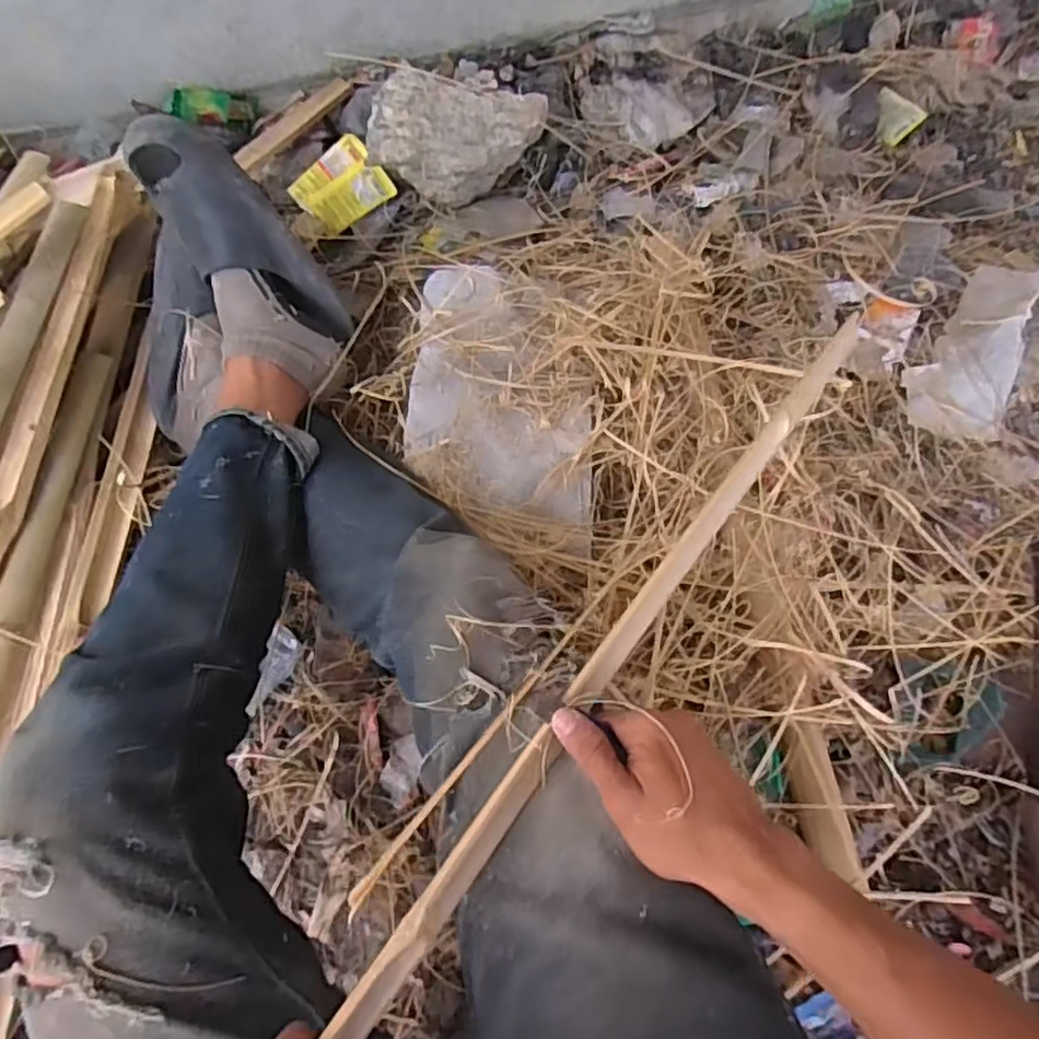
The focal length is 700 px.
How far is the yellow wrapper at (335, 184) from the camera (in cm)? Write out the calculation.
Edge pixels: (296, 204), (364, 144)
Real span ≈ 12.7 cm
Span in the image = √((364 - 296)² + (204 - 144)²) = 91 px
Distance = focal length · real span / span in the image = 700 · 12.7 / 91 = 97.7 cm
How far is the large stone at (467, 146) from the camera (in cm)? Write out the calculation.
Edge pixels: (372, 102), (541, 136)
Real span ≈ 23.7 cm
Span in the image = √((541 - 372)² + (136 - 102)²) = 172 px
Distance = focal length · real span / span in the image = 700 · 23.7 / 172 = 96.5 cm
